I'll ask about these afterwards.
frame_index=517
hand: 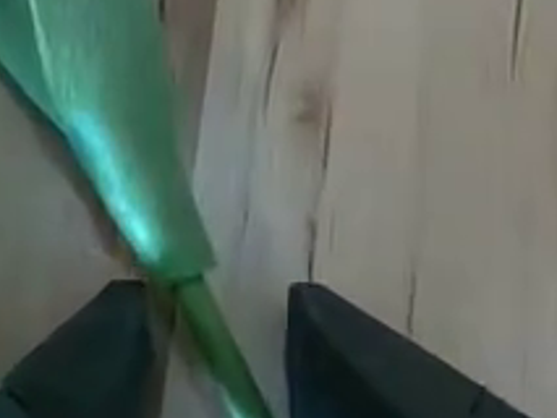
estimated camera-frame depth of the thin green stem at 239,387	9.2 centimeters
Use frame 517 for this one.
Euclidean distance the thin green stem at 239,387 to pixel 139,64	3.8 centimeters
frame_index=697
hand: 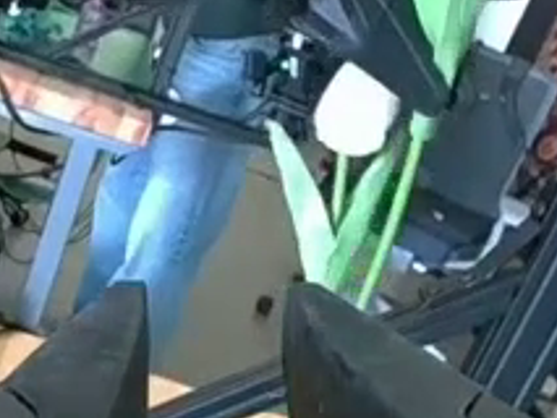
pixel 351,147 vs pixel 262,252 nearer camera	Pixel 351,147
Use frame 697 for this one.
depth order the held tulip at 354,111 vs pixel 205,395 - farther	Pixel 205,395
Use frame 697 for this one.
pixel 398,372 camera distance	8.2 centimeters
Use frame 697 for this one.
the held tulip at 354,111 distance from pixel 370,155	1.9 centimeters
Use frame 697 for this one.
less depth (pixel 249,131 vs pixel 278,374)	Pixel 278,374
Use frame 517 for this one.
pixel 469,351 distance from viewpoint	9.9 centimeters
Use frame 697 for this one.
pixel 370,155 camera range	33.6 centimeters
